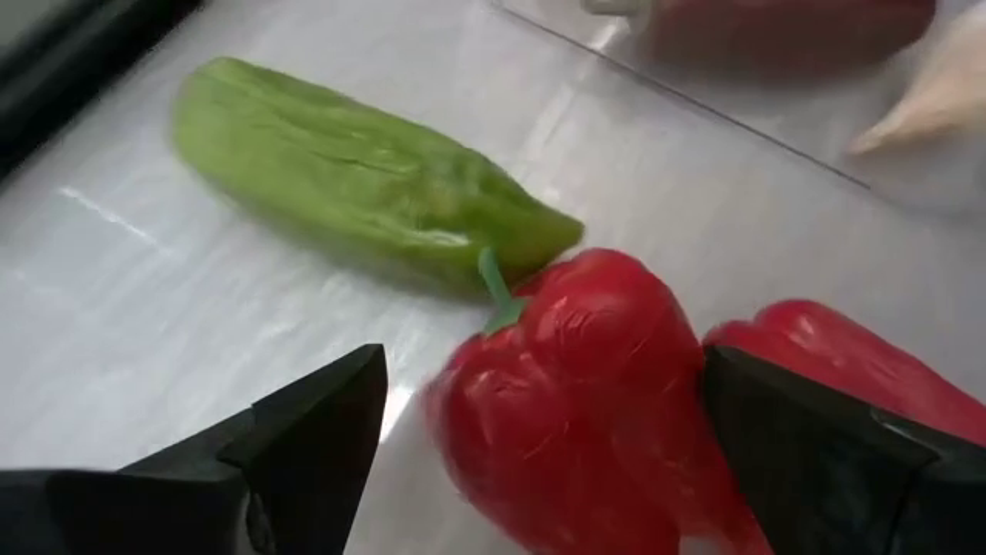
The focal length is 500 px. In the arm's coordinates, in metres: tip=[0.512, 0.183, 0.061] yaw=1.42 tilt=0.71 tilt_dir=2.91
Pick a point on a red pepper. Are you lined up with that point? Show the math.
Red pepper: pixel (798, 333)
Where the gripper would land if lowered straight down: (544, 370)
Error right in the picture ≈ 0.065 m
Error up in the picture ≈ 0.011 m
Picture right, in the arm's axes = (cos(yaw), sin(yaw)) = (cos(1.42), sin(1.42)) = (0.150, 0.989)
Picture up, in the arm's axes = (-sin(yaw), cos(yaw)) = (-0.989, 0.150)
Move = error right × picture right + error up × picture up = 0.065 × (0.150, 0.989) + 0.011 × (-0.989, 0.150) = (-0.001, 0.066) m
Goal = tip + move = (0.512, 0.183) + (-0.001, 0.066) = (0.511, 0.249) m
Distance to move = √((-0.001)² + 0.066²) = 0.066 m
Lined up (within 0.02 m)? 0.066 ≥ 0.02, so no
